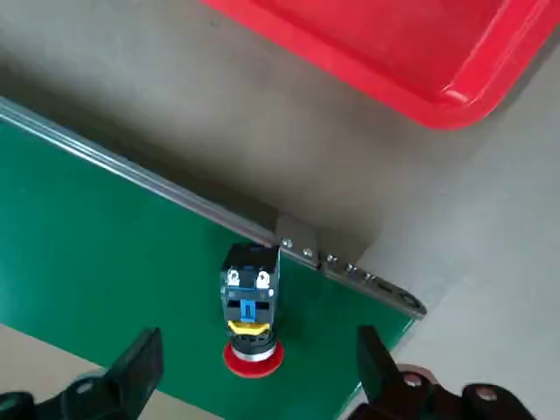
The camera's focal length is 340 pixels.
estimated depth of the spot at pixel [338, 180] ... 0.27 meters
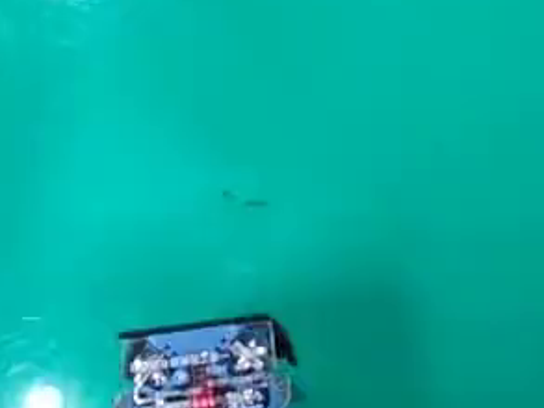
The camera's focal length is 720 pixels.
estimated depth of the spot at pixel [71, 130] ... 0.21 meters
